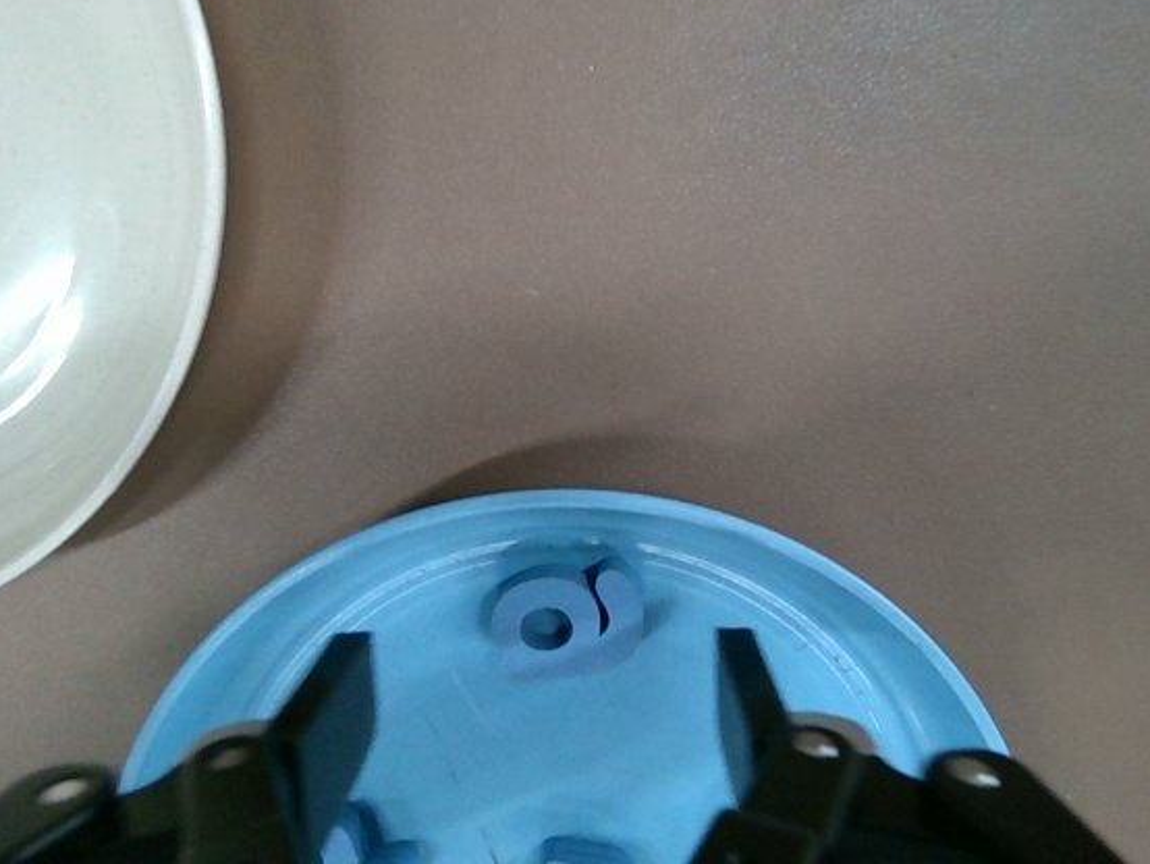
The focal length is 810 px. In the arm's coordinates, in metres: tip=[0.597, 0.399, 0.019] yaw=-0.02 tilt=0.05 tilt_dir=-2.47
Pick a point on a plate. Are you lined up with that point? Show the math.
Plate: pixel (73, 115)
Where the gripper would land: (550, 624)
Gap right in the image ≈ -0.095 m
Gap up in the image ≈ 0.111 m
Image right, in the arm's axes = (cos(yaw), sin(yaw)) = (cos(-0.02), sin(-0.02)) = (1.000, -0.020)
Image up, in the arm's axes = (-sin(yaw), cos(yaw)) = (0.020, 1.000)
Move = gap right × image right + gap up × image up = -0.095 × (1.000, -0.020) + 0.111 × (0.020, 1.000) = (-0.093, 0.113) m
Goal = tip + move = (0.597, 0.399) + (-0.093, 0.113) = (0.504, 0.512) m
Distance to move = √((-0.093)² + 0.113²) = 0.146 m
Lined up (within 0.02 m)? 0.146 ≥ 0.02, so no
